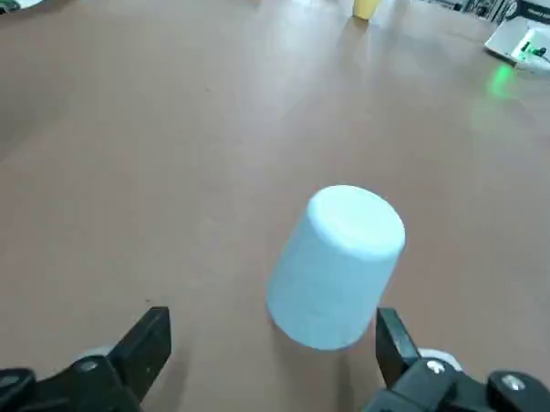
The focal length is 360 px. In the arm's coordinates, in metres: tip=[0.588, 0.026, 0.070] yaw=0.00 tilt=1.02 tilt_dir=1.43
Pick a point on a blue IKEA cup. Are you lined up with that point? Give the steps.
Blue IKEA cup: pixel (337, 266)
Where the gripper would land if lowered straight down: (253, 378)
Error right in the picture ~ 0.033 m
Error up in the picture ~ 0.035 m
Picture right, in the arm's axes = (cos(yaw), sin(yaw)) = (cos(0.00), sin(0.00)) = (1.000, 0.000)
Picture up, in the arm's axes = (-sin(yaw), cos(yaw)) = (0.000, 1.000)
Move = error right * picture right + error up * picture up = 0.033 * (1.000, 0.000) + 0.035 * (0.000, 1.000) = (0.033, 0.035) m
New position = tip + move = (0.588, 0.026) + (0.033, 0.035) = (0.621, 0.061) m
Length of the move = sqrt(0.033**2 + 0.035**2) = 0.048 m
Lined up (within 0.02 m)? 0.048 >= 0.02, so no
